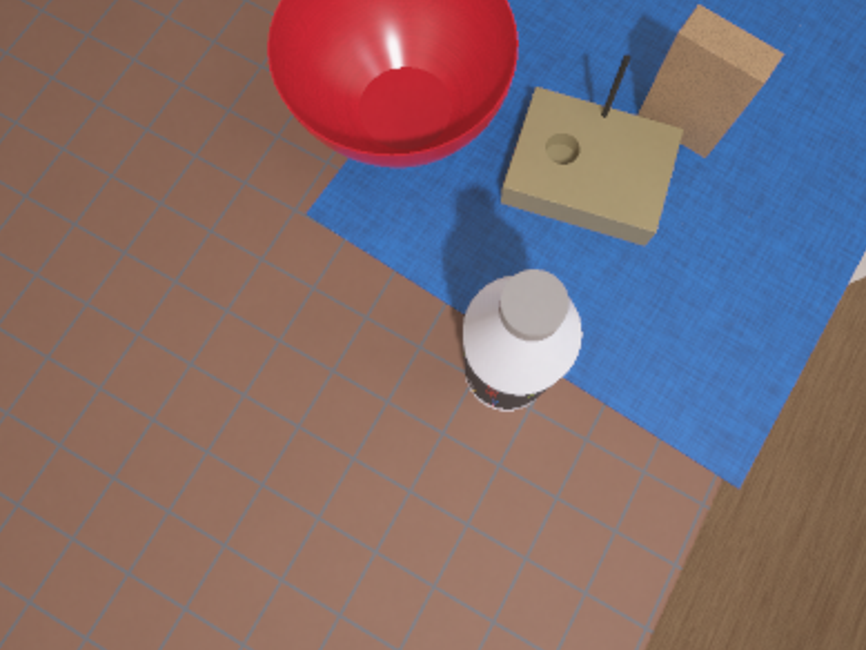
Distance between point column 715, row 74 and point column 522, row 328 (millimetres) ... 281
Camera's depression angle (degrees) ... 76
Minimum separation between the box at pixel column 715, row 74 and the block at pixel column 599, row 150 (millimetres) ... 8
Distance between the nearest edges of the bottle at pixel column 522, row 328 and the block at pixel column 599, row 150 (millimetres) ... 100
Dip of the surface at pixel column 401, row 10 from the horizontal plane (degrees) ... 51
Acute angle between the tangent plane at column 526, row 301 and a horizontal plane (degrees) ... 0
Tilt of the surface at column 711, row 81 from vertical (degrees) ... 0
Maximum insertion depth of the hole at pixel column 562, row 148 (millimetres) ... 15
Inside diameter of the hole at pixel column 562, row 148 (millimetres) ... 27
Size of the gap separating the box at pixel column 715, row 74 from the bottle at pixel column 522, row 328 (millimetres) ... 214
